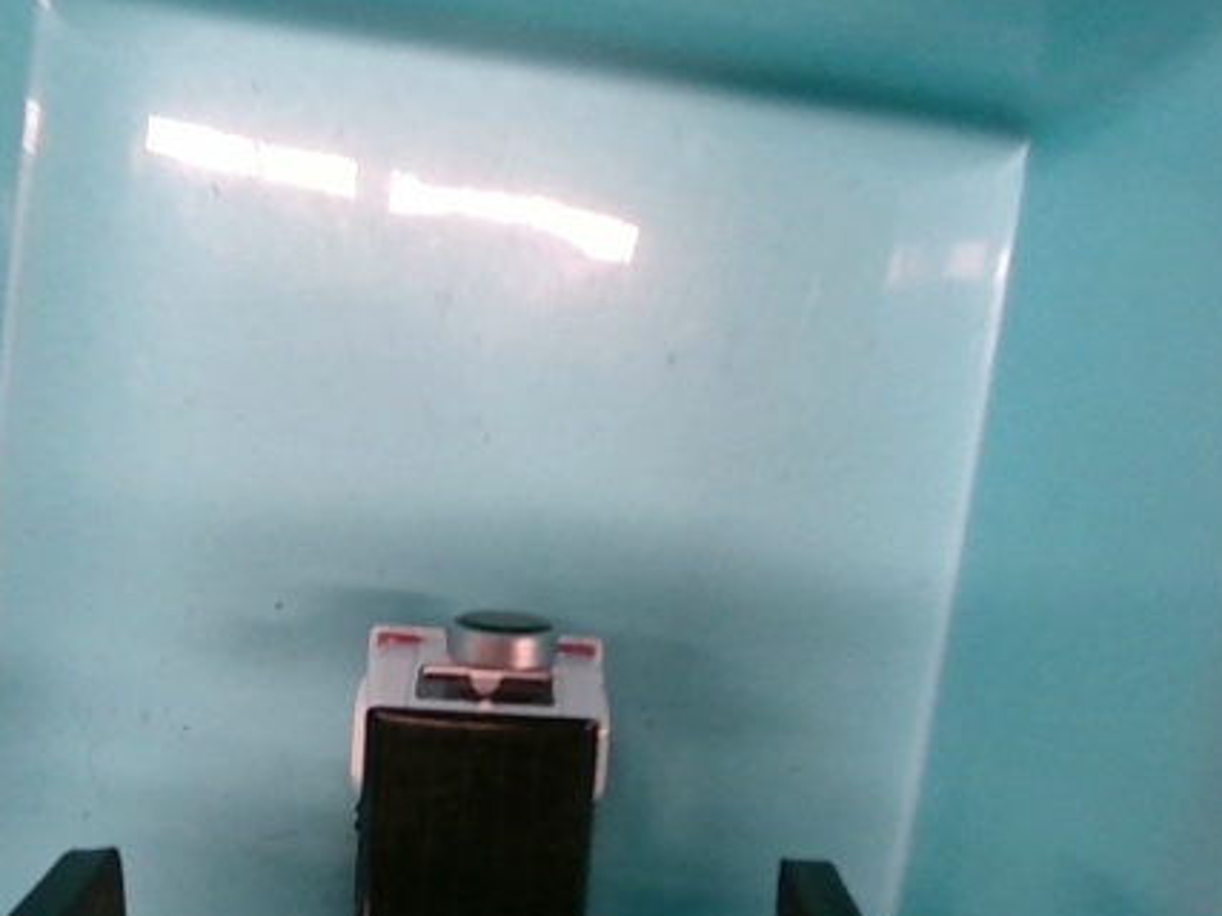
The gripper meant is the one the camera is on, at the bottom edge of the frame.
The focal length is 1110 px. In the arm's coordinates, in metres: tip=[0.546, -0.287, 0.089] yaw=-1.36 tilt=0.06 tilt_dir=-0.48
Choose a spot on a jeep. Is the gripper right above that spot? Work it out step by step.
Jeep: at (473, 891)
Where the gripper would land: (464, 801)
Offset right in the image ≈ 0.001 m
Offset up in the image ≈ -0.018 m
Image right, in the arm's axes = (cos(yaw), sin(yaw)) = (cos(-1.36), sin(-1.36)) = (0.209, -0.978)
Image up, in the arm's axes = (-sin(yaw), cos(yaw)) = (0.978, 0.209)
Move = offset right * image right + offset up * image up = 0.001 * (0.209, -0.978) + (-0.018) * (0.978, 0.209) = (-0.017, -0.005) m
Goal = tip + move = (0.546, -0.287) + (-0.017, -0.005) = (0.529, -0.292) m
Distance to move = sqrt((-0.017)^2 + (-0.005)^2) = 0.018 m
Lined up (within 0.02 m)? 0.018 < 0.02, so yes
